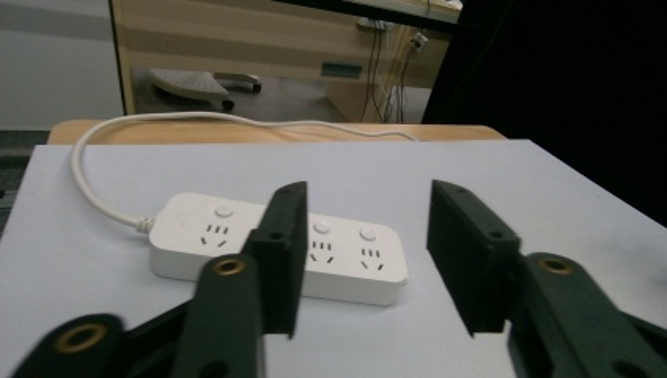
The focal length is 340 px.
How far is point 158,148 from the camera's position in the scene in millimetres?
387

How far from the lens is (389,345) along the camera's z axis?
25.5 cm

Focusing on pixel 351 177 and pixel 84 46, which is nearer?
pixel 351 177

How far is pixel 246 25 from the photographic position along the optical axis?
1.385m

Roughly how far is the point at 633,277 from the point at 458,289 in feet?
1.524

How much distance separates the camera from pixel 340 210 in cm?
37.5

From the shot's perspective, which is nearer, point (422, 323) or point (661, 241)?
point (422, 323)

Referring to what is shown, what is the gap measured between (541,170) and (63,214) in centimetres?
68.1

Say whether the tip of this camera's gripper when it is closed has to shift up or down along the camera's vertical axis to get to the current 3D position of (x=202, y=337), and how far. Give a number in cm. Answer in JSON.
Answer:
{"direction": "down", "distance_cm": 1.6}

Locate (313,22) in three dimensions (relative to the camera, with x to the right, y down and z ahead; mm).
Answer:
(-79, -719, 1474)

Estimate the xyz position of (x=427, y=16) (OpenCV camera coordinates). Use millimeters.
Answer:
(397, -716, 1413)

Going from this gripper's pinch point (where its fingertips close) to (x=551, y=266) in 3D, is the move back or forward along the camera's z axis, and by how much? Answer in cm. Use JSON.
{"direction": "back", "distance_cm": 4.5}

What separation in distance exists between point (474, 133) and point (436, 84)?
1.009 metres

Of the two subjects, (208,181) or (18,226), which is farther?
(208,181)

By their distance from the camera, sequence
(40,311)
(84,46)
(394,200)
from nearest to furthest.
(40,311) → (394,200) → (84,46)

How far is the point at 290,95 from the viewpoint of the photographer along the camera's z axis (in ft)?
7.524

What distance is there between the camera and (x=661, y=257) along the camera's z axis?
0.459 meters

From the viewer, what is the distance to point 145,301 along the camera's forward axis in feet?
0.782

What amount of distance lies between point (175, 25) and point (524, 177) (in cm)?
131.3

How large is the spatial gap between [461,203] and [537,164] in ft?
2.085

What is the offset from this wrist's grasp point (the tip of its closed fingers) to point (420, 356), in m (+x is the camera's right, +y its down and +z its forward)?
(0.056, 0.120, 0.142)

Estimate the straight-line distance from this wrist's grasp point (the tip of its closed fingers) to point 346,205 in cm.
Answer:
27.2

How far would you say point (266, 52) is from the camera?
4.850ft

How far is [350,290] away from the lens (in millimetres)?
270

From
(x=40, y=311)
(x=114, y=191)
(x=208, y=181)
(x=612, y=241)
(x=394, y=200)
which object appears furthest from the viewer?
(x=612, y=241)

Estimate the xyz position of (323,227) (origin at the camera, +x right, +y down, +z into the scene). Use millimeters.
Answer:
(-8, 34, 296)

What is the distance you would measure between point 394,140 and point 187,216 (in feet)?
1.263
